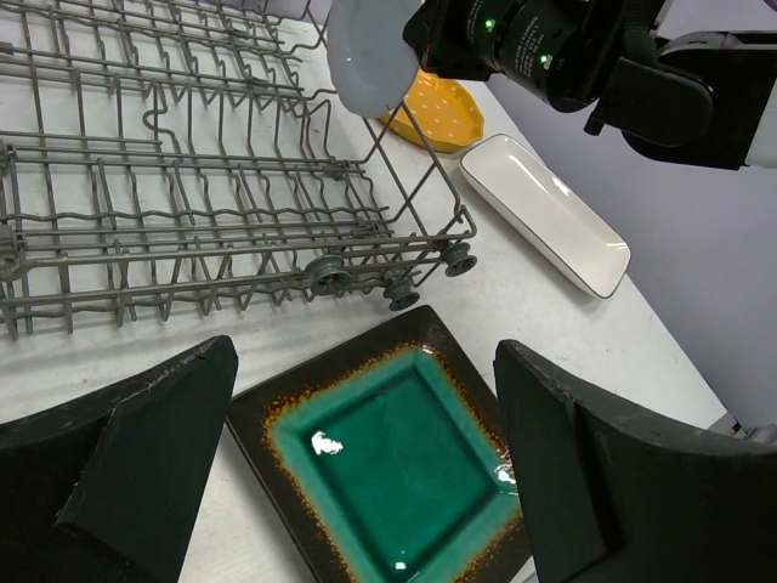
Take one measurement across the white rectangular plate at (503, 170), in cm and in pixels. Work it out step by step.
Actual size: about 26.5 cm
Opposite edges: (477, 146), (618, 281)
Size in pixels = sqrt((618 - 477)^2 + (281 - 146)^2) = 195 px
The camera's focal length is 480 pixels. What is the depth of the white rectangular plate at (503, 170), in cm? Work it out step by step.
Depth = focal length * actual size / size in pixels = 480 * 26.5 / 195 = 65.2 cm
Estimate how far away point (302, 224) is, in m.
0.447
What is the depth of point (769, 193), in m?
0.573
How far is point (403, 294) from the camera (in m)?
0.412
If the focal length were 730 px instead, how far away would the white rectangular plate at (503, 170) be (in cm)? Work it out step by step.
Depth = focal length * actual size / size in pixels = 730 * 26.5 / 195 = 99.2 cm
